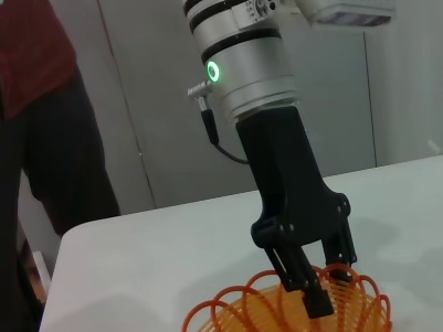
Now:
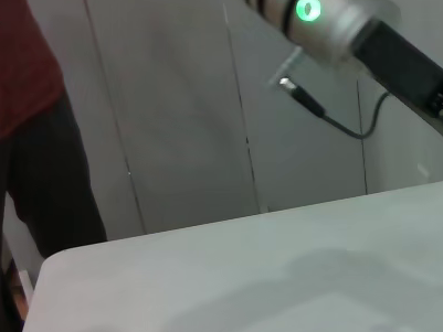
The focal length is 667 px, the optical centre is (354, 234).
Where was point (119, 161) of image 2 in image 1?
[130, 140]
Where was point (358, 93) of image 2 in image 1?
[366, 68]
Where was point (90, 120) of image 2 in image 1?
[99, 100]
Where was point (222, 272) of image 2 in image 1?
[238, 243]
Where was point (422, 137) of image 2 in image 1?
[432, 111]
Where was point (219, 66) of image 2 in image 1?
hidden
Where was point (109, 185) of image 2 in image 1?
[120, 165]
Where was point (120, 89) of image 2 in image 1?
[129, 68]
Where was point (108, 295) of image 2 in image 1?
[128, 266]
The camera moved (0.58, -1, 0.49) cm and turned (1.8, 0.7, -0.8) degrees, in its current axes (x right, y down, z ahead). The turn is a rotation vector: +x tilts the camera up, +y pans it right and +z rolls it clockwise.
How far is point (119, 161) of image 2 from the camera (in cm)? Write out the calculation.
In image 1: (130, 140)
Lens distortion: small
With the camera's turn undone = (130, 140) rotated by (-1.8, -0.7, 0.8) degrees = (123, 158)
Disparity in x = 123 − 119 = 4 px, too small to triangulate
Depth ≈ 194.8 cm
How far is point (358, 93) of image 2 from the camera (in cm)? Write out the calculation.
In image 1: (366, 68)
Lens distortion: small
With the camera's turn undone = (366, 68) rotated by (-1.8, -0.7, 0.8) degrees = (360, 90)
Disparity in y = 90 − 93 = -3 px, too small to triangulate
Depth ≈ 205.4 cm
